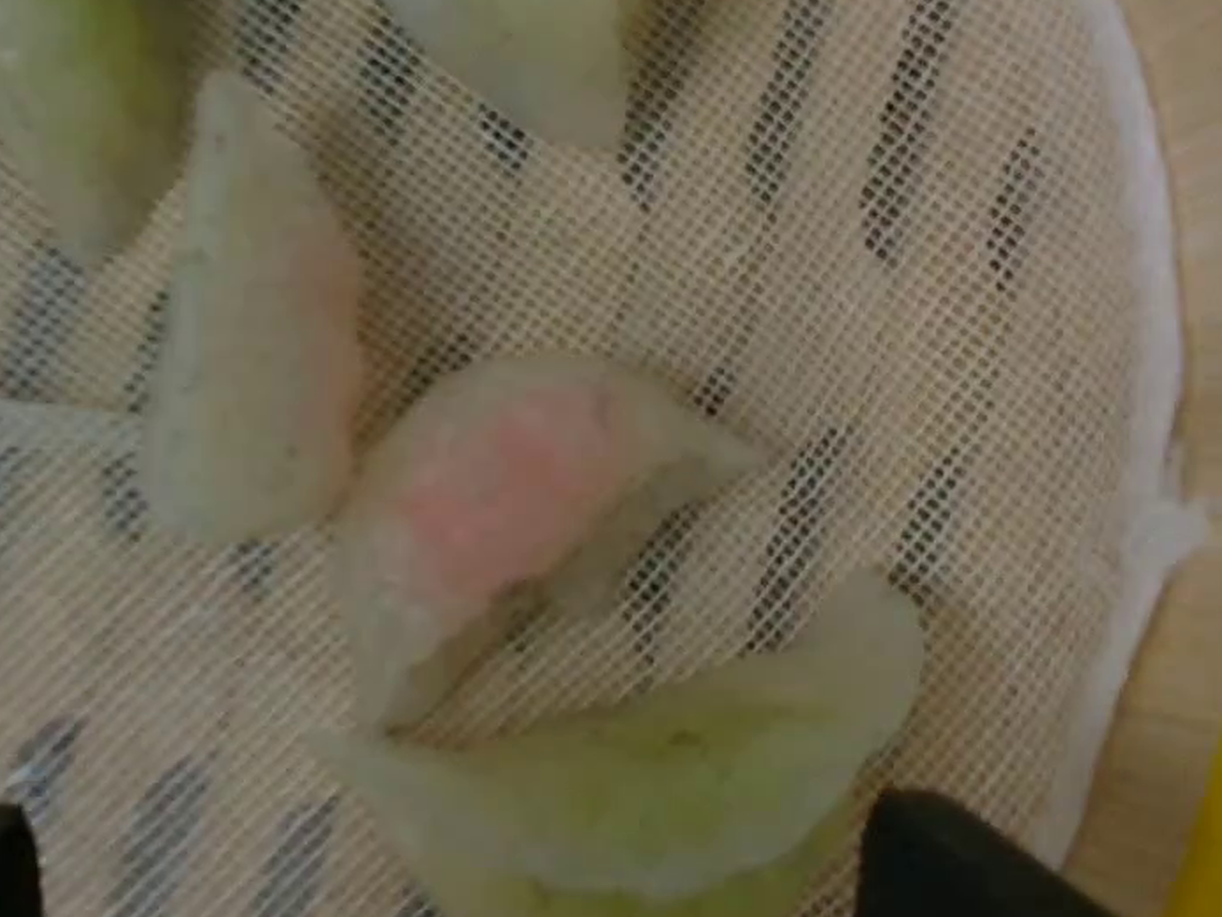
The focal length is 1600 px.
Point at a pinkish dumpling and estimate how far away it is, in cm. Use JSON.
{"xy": [541, 460], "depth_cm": 15.2}
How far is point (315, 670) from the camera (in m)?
0.16
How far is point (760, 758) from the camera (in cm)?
15.1
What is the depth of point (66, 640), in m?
0.16
